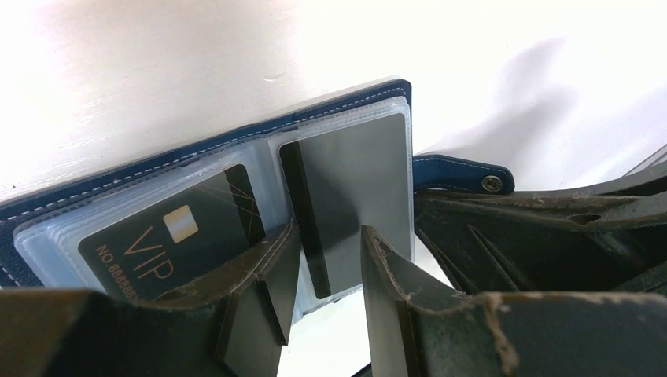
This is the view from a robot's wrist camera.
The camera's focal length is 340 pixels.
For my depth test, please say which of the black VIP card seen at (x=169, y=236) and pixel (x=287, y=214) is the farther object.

I think pixel (x=287, y=214).

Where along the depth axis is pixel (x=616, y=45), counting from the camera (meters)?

About 0.245 meters from the camera.

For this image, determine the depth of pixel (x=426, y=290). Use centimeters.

Close to 7.6 centimeters.

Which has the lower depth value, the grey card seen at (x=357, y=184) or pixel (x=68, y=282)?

That's pixel (x=68, y=282).

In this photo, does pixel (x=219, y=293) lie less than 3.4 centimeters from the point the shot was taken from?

No

